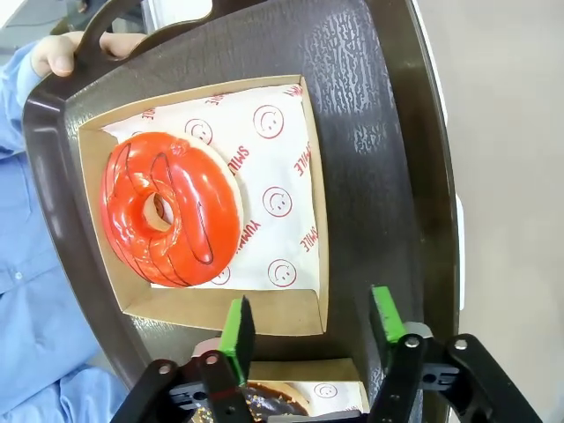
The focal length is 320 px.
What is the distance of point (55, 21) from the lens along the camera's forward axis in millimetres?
1146

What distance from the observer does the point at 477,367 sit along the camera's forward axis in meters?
0.078

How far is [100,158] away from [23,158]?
36.7 cm

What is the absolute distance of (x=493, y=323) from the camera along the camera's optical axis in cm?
38.6

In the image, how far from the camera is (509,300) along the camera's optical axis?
0.370 metres

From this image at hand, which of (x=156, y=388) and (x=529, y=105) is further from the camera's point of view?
(x=529, y=105)

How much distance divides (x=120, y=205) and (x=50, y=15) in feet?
6.088

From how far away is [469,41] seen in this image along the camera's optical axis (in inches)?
11.60

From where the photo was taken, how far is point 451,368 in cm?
8.3

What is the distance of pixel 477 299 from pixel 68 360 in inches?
25.57

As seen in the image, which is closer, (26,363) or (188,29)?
(188,29)

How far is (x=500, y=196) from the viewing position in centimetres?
33.8

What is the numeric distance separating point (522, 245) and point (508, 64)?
0.237m

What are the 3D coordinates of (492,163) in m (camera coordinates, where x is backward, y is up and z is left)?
(-0.330, 0.064, -0.260)

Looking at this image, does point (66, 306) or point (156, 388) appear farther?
point (66, 306)

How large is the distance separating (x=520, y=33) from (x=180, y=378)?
470 millimetres

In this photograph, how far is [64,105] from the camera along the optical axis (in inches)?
8.11

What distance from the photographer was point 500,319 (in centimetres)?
38.1

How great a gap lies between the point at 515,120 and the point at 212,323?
1.302ft

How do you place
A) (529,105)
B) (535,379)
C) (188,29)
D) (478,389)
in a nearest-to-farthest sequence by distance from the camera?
(478,389)
(188,29)
(529,105)
(535,379)

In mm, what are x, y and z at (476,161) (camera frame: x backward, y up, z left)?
(-336, 66, -238)

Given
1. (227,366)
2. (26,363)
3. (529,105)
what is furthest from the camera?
(26,363)

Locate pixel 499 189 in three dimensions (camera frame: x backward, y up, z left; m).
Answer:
(-0.337, 0.032, -0.274)
